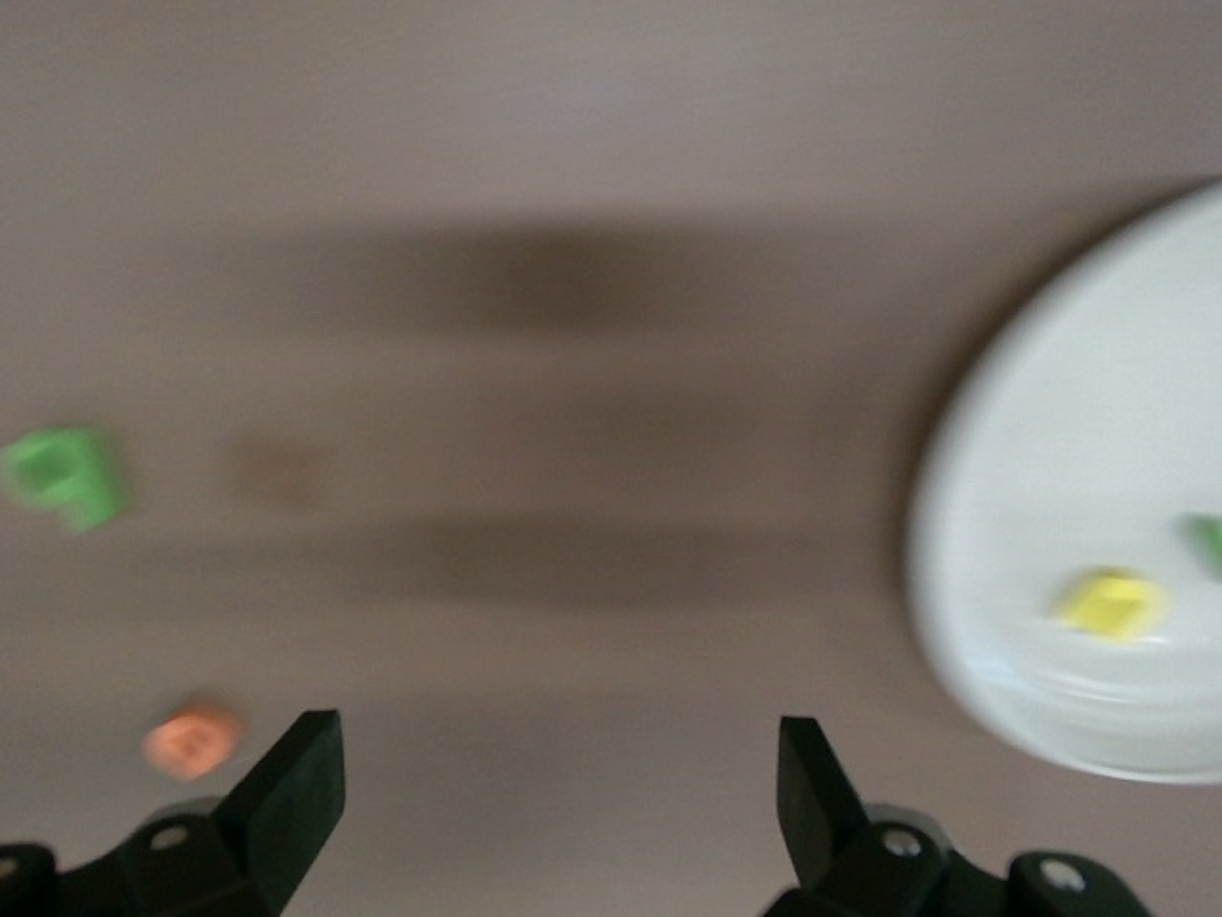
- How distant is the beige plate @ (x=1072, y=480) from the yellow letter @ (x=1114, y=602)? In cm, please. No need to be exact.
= 5
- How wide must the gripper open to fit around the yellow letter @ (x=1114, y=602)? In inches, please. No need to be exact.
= 1
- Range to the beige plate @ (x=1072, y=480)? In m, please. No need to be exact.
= 0.23
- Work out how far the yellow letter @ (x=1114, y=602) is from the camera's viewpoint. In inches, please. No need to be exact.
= 10
